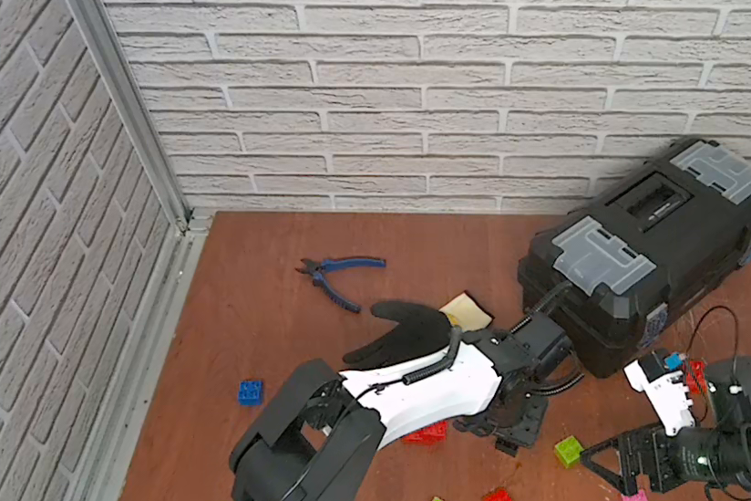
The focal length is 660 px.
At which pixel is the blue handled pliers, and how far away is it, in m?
(318, 271), 1.125 m
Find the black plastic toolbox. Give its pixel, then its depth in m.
(684, 214), 0.998 m
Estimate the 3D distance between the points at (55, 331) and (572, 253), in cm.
71.7
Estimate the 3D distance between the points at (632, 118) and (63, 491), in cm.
104.1
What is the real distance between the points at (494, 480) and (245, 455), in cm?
45.9
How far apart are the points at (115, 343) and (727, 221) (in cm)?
97.7
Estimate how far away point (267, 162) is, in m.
1.185
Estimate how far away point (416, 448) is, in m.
0.935
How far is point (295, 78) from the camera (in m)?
1.056
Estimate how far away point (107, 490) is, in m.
0.925
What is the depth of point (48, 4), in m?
0.876
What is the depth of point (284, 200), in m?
1.249
